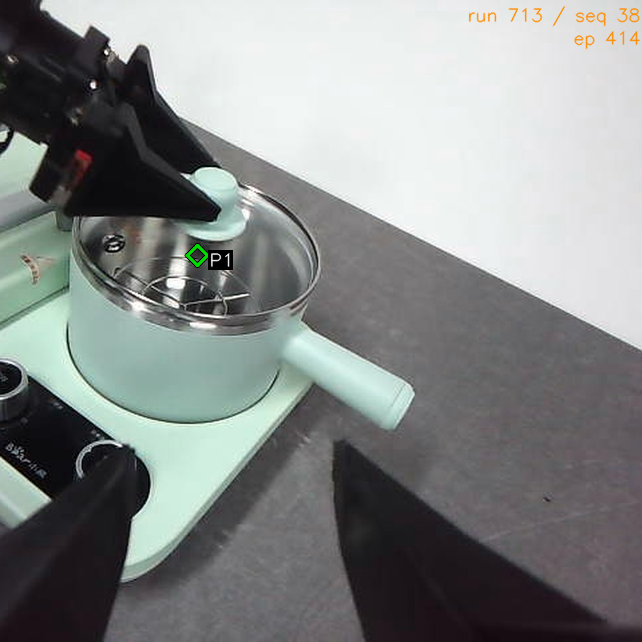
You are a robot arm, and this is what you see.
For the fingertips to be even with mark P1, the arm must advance 310mm.
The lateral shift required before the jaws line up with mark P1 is 26mm left.
